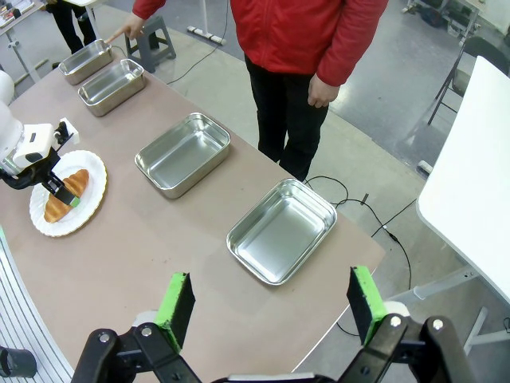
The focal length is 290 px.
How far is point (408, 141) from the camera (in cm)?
183.1
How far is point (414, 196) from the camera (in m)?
1.615
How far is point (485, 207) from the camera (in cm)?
58.2
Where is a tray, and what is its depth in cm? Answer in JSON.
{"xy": [273, 239], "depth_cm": 53.8}
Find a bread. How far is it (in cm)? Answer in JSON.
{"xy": [56, 211], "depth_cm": 52.3}
